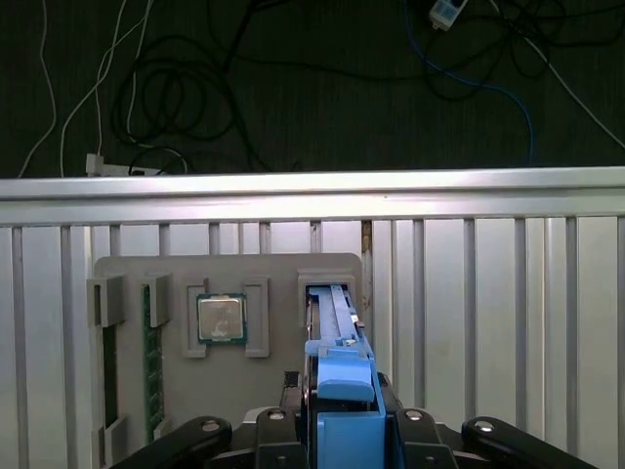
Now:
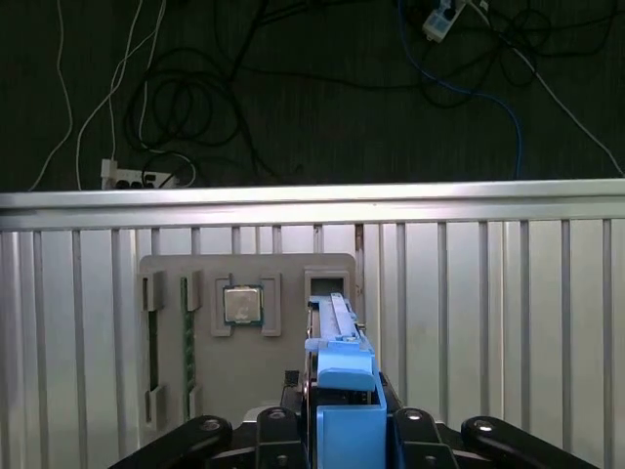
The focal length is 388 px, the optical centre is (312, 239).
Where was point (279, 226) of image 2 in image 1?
[268, 222]
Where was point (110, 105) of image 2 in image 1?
[97, 96]
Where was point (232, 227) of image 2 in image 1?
[210, 223]
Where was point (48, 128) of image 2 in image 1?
[30, 121]
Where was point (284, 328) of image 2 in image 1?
[273, 347]
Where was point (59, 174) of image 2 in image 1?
[42, 170]
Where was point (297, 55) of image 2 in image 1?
[295, 44]
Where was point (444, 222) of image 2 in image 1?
[472, 218]
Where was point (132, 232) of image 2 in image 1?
[86, 229]
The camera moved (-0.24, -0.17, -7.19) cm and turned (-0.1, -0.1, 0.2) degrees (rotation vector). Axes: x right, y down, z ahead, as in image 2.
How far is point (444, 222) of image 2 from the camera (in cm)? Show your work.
Match in image 1: (472, 218)
Lens distortion: small
Without the rotation = (472, 218) rotated by (0.1, 0.1, -0.2) degrees = (473, 217)
Parallax in x = 473 - 444 = 29 px
Pixels from centre = 473 - 312 = 161 px
Depth = (focal length * move right - pixels from centre * move ahead) / parallax = (388 * (-0.24) - 161 * (-7.19)) / 29 = (-93.12 - (-1157.59)) / 29 = 1064.47 / 29 = 36.7 cm
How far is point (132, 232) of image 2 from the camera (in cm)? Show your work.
Match in image 1: (86, 229)
Lens distortion: small
Without the rotation = (86, 229) rotated by (0.1, 0.1, -0.2) degrees = (87, 229)
Parallax in x = 87 - 132 = -45 px
Pixels from centre = 87 - 312 = -225 px
Depth = (focal length * move right - pixels from centre * move ahead) / parallax = (388 * (-0.24) - (-225) * (-7.19)) / (-45) = (-93.12 - 1617.75) / (-45) = -1710.87 / (-45) = 38.0 cm
